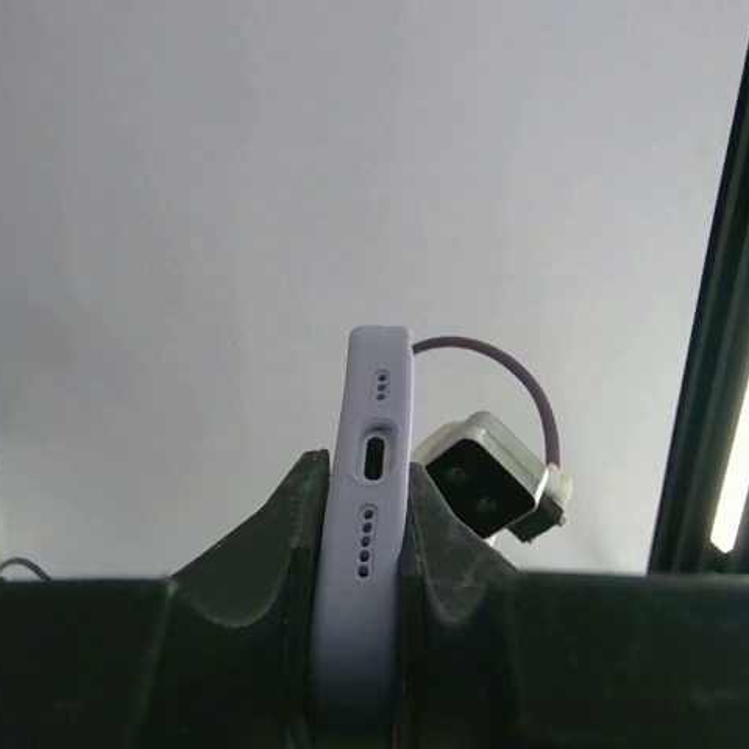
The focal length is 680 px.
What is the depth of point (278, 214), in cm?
79.2
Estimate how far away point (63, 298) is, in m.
0.788
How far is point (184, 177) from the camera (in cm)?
76.5
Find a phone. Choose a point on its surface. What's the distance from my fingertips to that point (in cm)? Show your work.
Where the fingertips would meet: at (350, 459), depth: about 14.9 cm
Phone: at (353, 617), depth: about 8.7 cm
Forward = object depth - fingertip depth = 8.7 - 14.9 = -6.2 cm
Right of the fingertips: about 0.2 cm
Down from the fingertips: about 1.3 cm
Straight-line distance = sqrt(forward^2 + right^2 + down^2) = sqrt((-6.2)^2 + 0.2^2 + 1.3^2) = 6.3 cm
